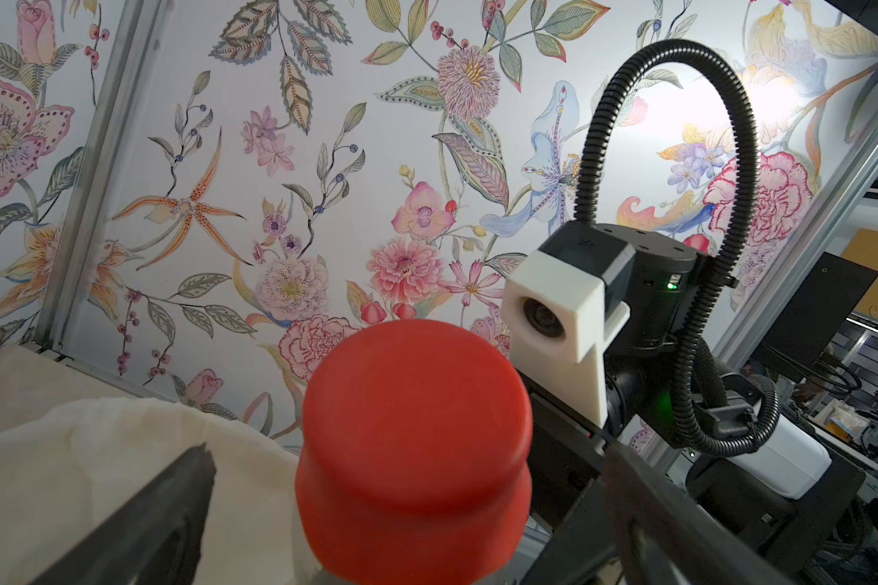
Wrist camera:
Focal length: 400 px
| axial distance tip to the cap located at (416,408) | 1.1 cm |
